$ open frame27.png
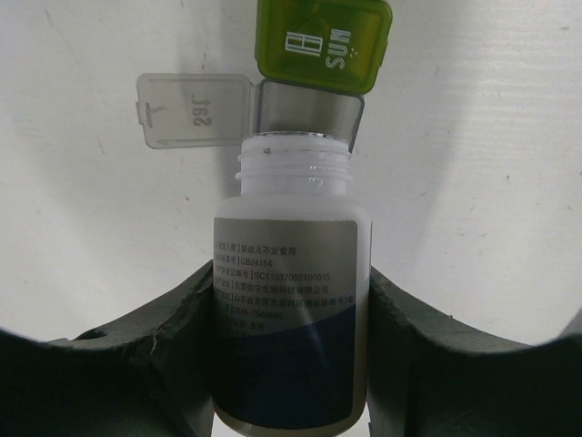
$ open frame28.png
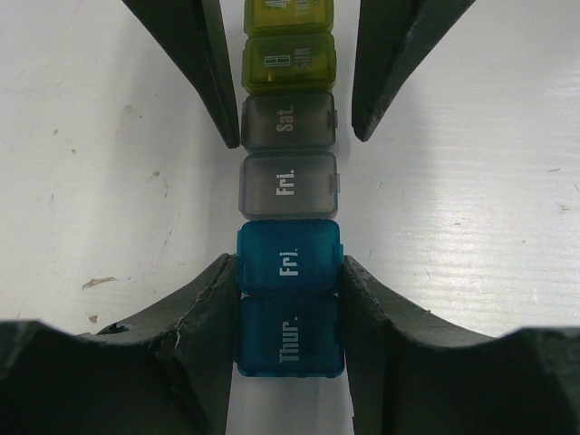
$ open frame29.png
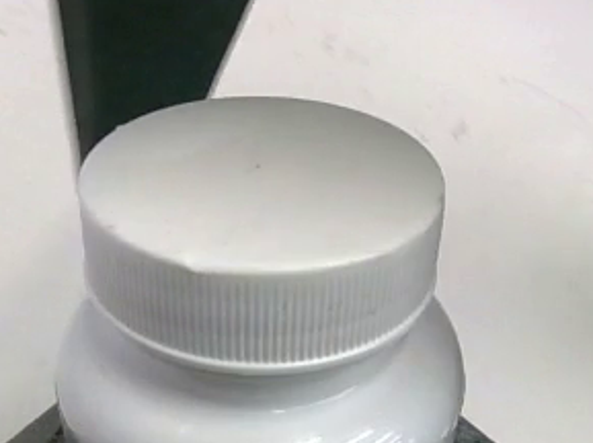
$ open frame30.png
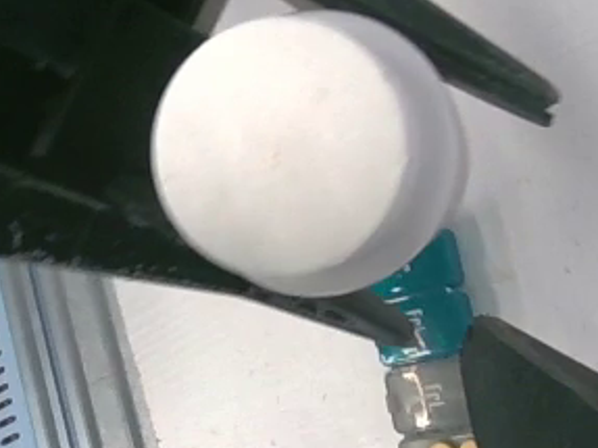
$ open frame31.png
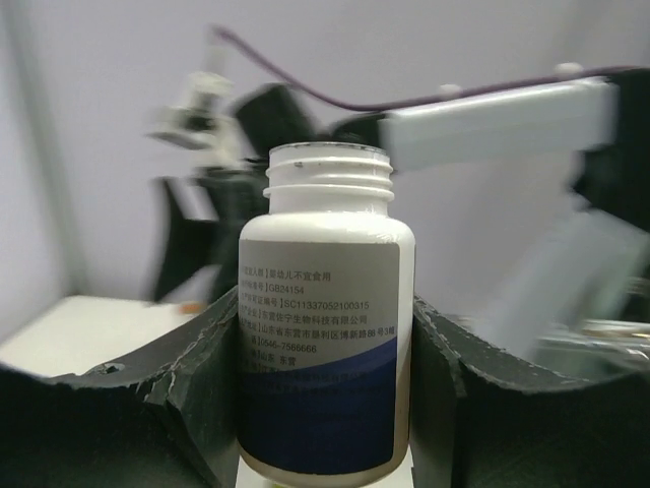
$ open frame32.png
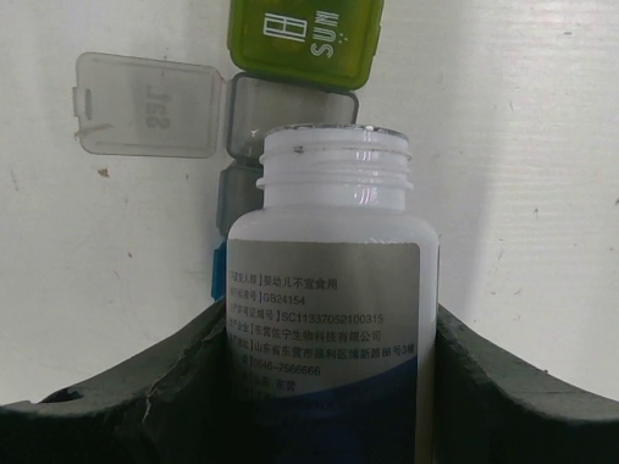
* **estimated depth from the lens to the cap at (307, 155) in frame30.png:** 11.9 centimeters
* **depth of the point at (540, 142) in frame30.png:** 35.4 centimeters
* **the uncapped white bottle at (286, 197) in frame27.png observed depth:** 9.8 centimeters
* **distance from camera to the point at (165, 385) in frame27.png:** 7.3 centimeters
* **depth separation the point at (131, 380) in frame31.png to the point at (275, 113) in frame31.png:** 31.5 centimeters
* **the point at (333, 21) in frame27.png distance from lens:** 10.7 centimeters
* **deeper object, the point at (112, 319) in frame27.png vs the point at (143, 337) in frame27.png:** the point at (112, 319) in frame27.png
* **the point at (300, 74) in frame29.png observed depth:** 46.8 centimeters
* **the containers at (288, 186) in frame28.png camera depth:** 14.0 centimeters
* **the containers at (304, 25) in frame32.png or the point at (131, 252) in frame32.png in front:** the containers at (304, 25) in frame32.png
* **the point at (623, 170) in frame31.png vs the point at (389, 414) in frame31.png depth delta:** 21.5 centimeters
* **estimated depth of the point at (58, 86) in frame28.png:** 19.2 centimeters
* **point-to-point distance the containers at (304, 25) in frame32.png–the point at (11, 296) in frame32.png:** 17.5 centimeters
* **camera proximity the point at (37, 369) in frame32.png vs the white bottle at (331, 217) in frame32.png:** the white bottle at (331, 217) in frame32.png
